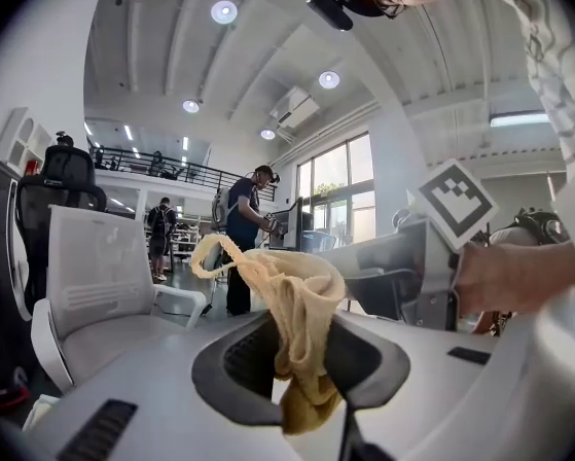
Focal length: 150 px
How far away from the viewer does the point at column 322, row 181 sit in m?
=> ~5.34 m
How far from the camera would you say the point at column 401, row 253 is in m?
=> ~0.12 m
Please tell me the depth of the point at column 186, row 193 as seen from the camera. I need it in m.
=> ~4.65 m
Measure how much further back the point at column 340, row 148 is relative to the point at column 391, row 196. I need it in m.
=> ~1.54 m
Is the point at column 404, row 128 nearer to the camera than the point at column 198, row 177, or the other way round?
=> The point at column 404, row 128
